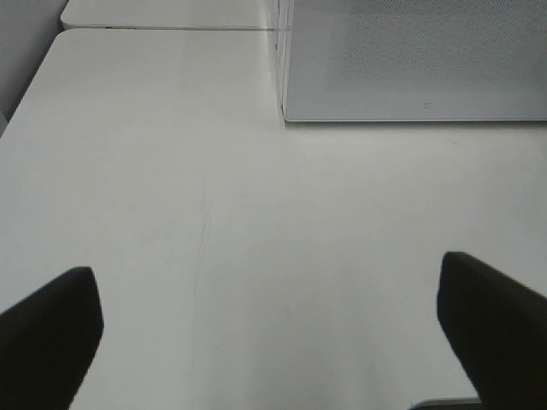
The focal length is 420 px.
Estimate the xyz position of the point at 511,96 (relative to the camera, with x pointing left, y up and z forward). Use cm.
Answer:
(-28.6, 10.7, 50.9)

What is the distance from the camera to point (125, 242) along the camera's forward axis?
41.7cm

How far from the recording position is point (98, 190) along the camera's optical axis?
1.506 feet

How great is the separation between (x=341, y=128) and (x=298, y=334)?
10.71 inches

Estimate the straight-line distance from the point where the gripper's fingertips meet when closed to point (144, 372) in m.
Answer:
0.266

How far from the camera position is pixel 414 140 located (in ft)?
1.713

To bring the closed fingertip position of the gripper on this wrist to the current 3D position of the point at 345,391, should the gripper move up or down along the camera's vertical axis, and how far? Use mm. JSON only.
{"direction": "down", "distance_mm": 128}

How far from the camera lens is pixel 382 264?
407mm

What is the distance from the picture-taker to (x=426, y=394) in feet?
1.089

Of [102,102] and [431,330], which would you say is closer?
[431,330]

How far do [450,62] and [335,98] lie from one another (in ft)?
0.428

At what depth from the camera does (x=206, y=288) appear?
0.386 meters

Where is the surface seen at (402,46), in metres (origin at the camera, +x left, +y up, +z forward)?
(-0.140, 0.149, 0.453)

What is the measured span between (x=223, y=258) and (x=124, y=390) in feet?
0.446

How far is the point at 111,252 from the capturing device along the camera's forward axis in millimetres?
409

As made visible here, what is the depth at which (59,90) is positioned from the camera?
0.572 metres

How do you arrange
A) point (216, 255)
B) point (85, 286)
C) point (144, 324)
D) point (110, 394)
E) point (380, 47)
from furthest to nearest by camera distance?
point (380, 47) → point (216, 255) → point (144, 324) → point (110, 394) → point (85, 286)

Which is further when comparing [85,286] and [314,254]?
[314,254]

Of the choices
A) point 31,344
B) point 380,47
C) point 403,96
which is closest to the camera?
point 31,344

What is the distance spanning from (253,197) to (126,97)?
24.2cm

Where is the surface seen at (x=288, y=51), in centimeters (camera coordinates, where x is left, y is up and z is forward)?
(-1.8, 14.7, 46.0)

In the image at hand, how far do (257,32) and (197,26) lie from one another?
0.328ft

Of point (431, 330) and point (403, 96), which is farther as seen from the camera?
point (403, 96)

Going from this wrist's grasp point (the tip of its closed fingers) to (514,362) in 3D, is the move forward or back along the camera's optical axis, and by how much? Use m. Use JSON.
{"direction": "back", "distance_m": 0.031}

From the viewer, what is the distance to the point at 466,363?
109mm

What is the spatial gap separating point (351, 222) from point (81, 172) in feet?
0.994

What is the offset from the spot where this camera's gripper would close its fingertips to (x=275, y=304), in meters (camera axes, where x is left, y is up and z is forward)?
(-0.003, -0.074, 0.257)
